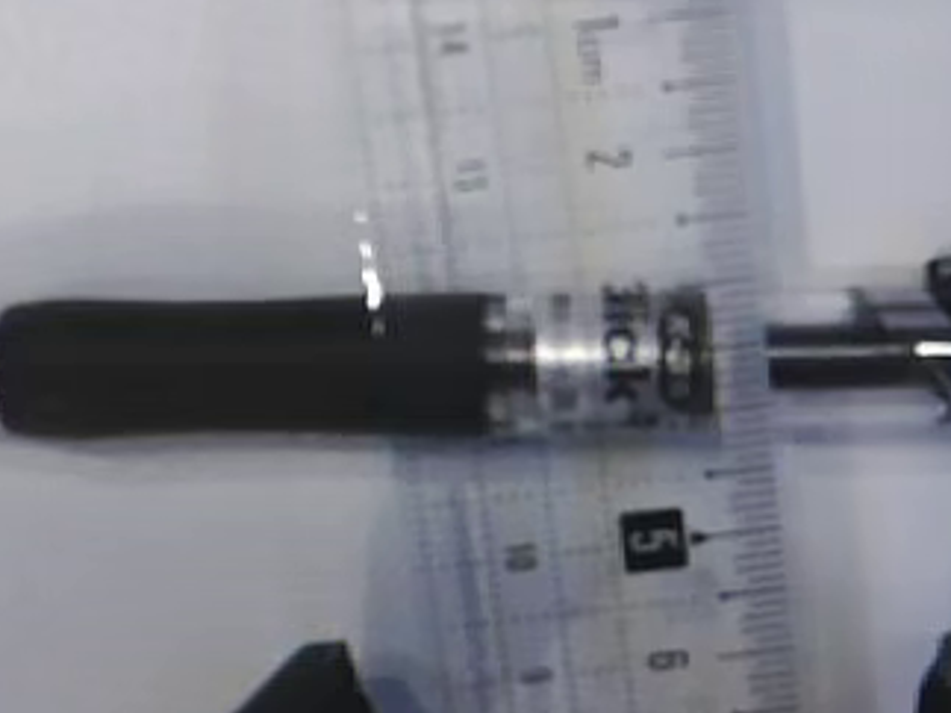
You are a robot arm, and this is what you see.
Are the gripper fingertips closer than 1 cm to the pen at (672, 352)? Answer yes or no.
no
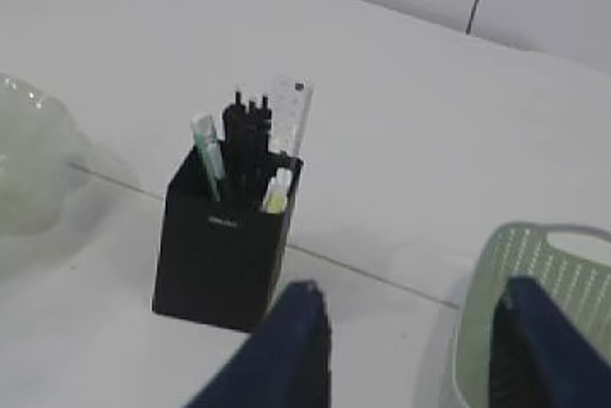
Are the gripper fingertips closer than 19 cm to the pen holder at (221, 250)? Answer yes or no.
no
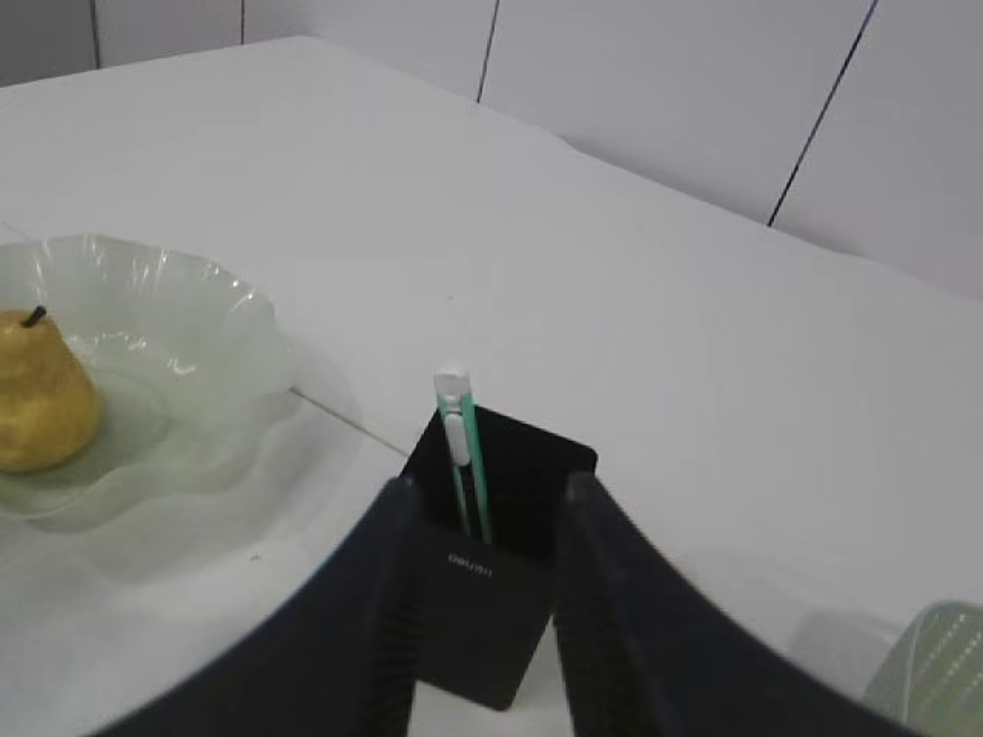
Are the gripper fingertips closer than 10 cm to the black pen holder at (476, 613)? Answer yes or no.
no
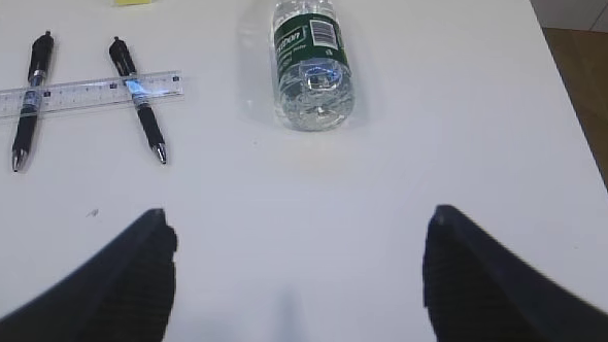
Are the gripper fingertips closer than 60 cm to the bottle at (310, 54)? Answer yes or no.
yes
